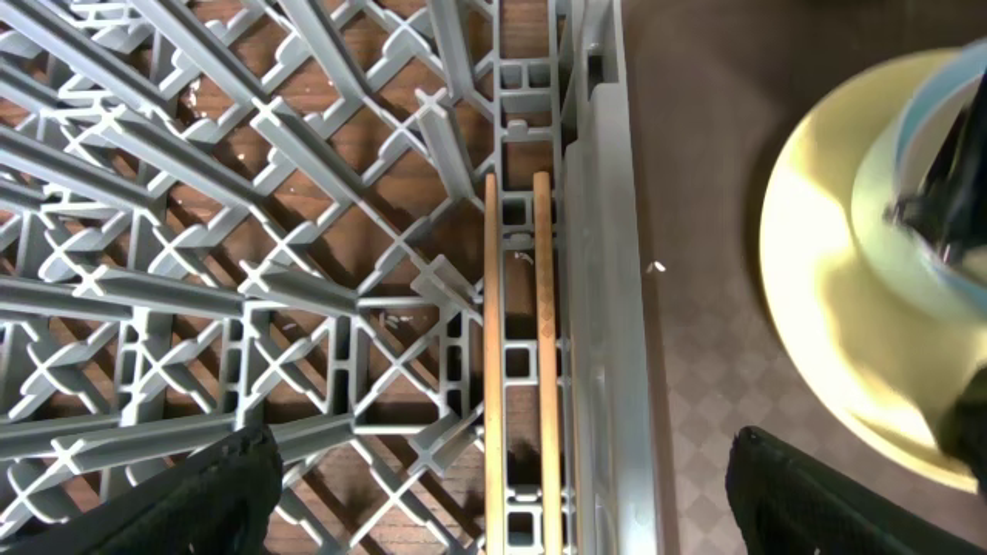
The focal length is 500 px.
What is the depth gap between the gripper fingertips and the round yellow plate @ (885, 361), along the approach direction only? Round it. 11 centimeters from the fingertips.
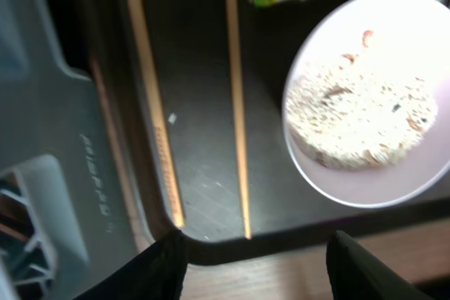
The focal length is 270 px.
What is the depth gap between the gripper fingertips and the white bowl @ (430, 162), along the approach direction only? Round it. 8 centimeters from the fingertips.
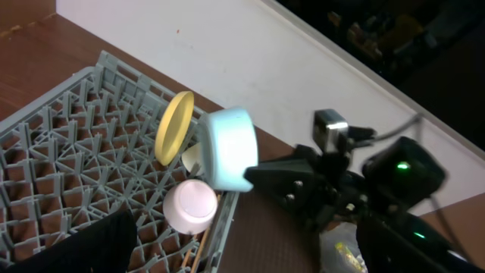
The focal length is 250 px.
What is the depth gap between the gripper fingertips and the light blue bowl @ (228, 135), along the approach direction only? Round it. 19 centimeters from the fingertips.
